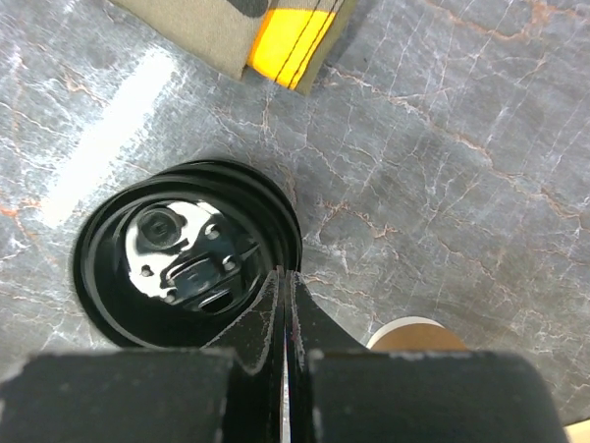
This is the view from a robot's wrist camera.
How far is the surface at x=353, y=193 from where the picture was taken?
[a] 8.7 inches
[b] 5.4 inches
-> a
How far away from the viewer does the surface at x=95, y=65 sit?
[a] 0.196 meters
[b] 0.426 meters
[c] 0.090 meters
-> a
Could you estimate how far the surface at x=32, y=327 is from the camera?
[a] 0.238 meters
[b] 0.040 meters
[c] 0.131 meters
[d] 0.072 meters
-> a
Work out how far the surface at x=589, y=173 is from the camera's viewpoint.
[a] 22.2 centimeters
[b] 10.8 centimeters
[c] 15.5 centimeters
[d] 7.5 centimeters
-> a
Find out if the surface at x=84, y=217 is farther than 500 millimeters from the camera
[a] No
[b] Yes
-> a
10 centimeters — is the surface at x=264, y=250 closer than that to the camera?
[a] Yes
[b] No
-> b
